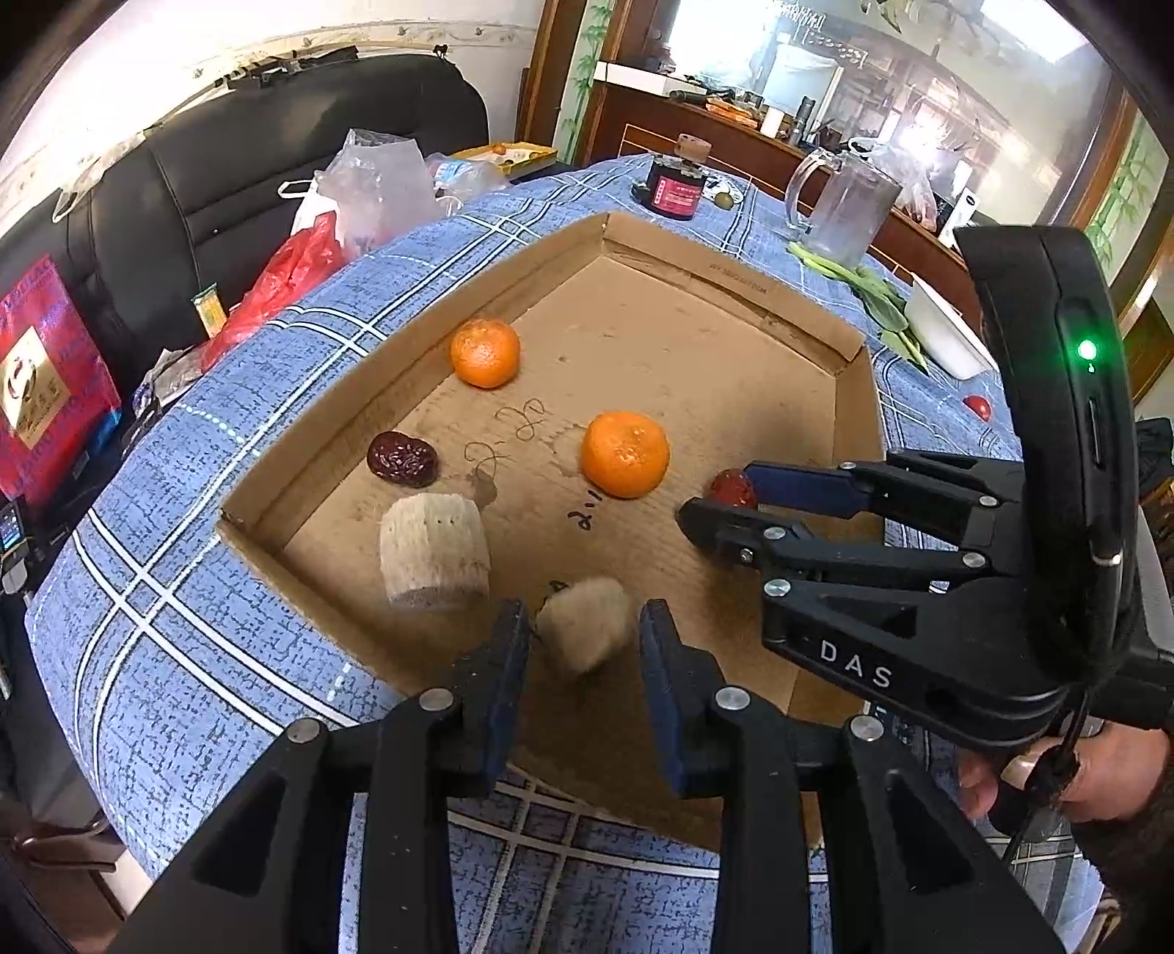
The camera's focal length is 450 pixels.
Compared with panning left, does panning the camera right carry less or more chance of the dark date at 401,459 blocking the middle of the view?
less

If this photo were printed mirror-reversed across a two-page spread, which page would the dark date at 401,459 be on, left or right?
right

